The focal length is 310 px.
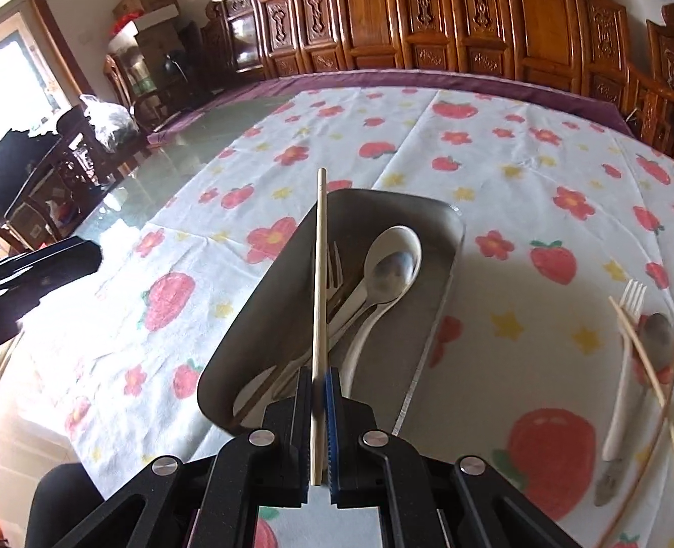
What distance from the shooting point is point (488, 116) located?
422 mm

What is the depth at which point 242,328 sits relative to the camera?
0.20 m

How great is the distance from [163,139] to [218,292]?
4.400ft

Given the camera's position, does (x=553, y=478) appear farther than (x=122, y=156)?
No

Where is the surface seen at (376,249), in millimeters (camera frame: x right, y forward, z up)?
(33, 253, 20)

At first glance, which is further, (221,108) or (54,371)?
(221,108)

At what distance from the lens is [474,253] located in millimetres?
256

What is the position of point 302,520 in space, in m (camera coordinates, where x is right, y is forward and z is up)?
(-0.019, 0.150, -0.154)

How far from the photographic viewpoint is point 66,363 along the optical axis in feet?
0.93

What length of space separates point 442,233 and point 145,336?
30.5cm

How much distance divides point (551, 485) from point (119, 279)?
51.7 cm

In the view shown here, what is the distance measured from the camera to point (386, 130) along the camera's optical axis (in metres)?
0.43

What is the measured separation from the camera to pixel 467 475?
60 millimetres

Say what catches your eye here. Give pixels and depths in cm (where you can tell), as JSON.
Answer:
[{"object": "pale chopstick", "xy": [320, 283]}, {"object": "white fork", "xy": [629, 313]}, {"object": "dark spoon", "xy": [658, 334]}, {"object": "white spoon", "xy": [393, 258], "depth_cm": 23.4}, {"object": "metal tray", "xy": [426, 324]}]

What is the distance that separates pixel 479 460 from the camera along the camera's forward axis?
6.5 cm

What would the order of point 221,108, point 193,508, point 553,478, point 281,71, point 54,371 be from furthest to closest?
point 281,71, point 221,108, point 54,371, point 553,478, point 193,508

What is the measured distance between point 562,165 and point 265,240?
39.2 cm

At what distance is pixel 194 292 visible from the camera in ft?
0.99
